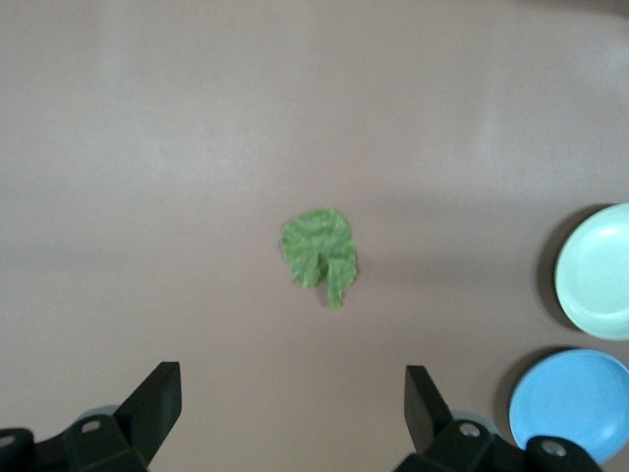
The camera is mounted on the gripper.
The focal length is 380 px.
- Would the lettuce make it through a 0.2 m-wide passage?
= yes
- I'd like the real length of the lettuce, please. (in metres)
= 0.144
- Find the distance between the lettuce and the camera. (in metres)
= 0.542
- Looking at this photo, what's the depth of the mint green plate in metres?
= 0.550
